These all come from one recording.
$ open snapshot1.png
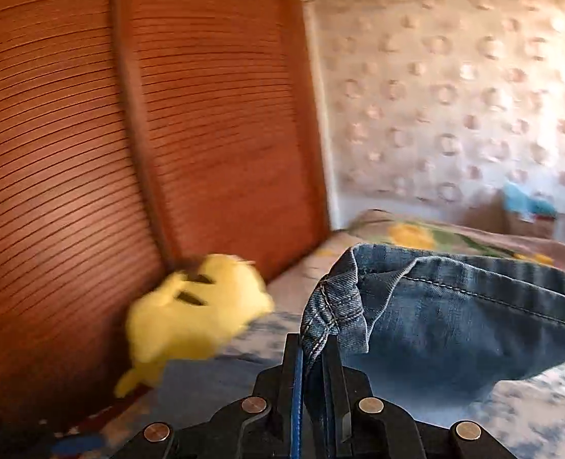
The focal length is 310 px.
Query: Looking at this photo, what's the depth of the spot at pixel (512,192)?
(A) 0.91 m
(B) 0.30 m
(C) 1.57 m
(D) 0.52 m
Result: C
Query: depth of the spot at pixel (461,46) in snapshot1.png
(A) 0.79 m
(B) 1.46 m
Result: B
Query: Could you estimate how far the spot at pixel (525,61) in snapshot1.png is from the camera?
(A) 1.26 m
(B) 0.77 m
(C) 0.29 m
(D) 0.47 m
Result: A
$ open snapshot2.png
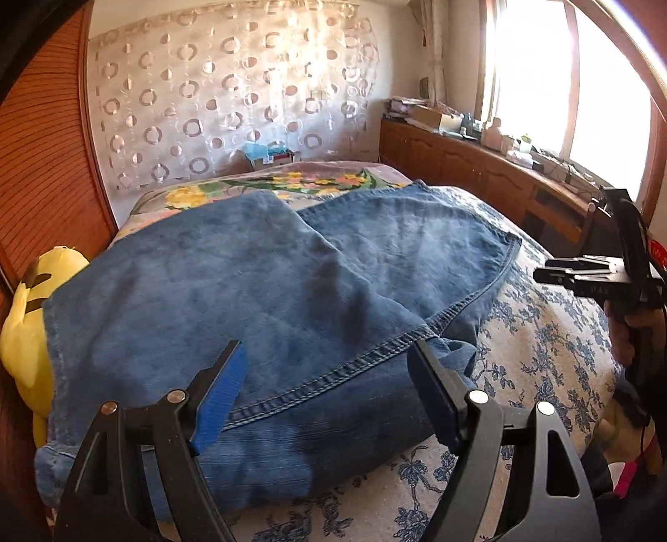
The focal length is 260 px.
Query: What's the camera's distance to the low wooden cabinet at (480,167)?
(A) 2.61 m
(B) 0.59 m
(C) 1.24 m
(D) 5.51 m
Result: C
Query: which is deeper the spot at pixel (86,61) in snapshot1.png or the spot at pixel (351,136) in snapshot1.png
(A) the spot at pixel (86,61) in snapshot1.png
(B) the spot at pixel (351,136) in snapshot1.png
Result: B
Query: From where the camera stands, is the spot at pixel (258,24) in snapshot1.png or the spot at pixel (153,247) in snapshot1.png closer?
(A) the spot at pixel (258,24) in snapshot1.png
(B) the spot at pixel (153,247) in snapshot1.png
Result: B
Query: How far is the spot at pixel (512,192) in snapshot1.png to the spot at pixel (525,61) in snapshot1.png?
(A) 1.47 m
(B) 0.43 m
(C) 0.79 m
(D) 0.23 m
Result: C
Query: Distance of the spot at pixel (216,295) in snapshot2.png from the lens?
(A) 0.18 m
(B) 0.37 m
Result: A
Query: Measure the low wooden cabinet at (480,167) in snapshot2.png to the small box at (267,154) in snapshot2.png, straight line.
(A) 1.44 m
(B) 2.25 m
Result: A
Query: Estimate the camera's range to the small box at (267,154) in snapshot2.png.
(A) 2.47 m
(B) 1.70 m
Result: B
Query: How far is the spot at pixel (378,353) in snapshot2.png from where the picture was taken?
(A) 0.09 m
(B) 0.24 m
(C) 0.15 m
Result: C
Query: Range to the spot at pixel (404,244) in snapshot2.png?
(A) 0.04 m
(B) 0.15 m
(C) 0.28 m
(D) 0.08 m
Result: C
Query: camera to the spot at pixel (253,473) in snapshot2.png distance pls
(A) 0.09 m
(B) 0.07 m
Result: A
